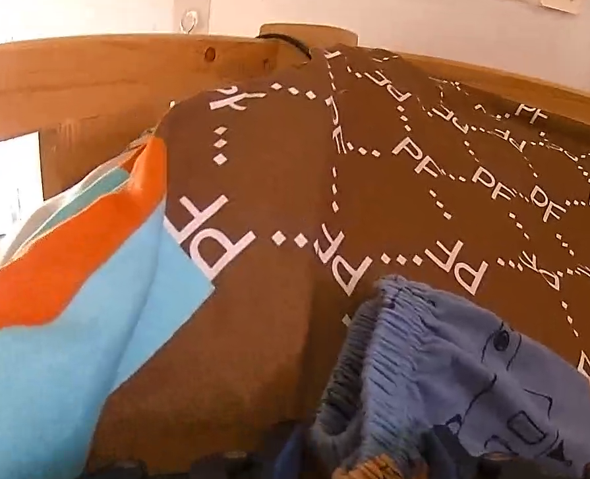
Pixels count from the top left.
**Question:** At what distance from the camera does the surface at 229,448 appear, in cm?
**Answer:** 12.7 centimetres

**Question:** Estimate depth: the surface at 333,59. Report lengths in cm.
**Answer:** 28.5 centimetres

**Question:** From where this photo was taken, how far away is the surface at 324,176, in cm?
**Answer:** 21.1 centimetres

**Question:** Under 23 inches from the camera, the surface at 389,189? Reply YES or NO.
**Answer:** YES

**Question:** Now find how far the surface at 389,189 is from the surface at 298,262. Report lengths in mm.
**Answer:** 93 millimetres

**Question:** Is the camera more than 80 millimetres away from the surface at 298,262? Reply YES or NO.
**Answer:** YES

